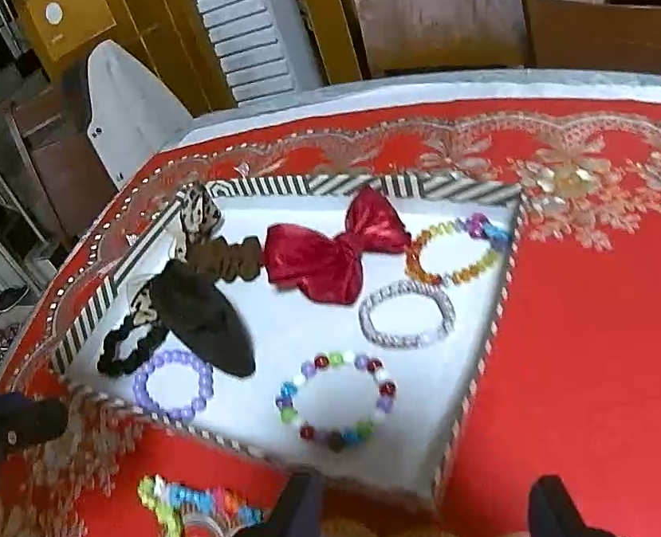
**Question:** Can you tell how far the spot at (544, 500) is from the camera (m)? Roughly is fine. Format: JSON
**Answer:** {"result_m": 0.09}

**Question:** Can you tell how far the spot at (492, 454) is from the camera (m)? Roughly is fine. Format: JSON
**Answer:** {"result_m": 0.23}

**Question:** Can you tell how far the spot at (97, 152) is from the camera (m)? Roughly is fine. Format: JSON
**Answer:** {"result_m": 1.04}

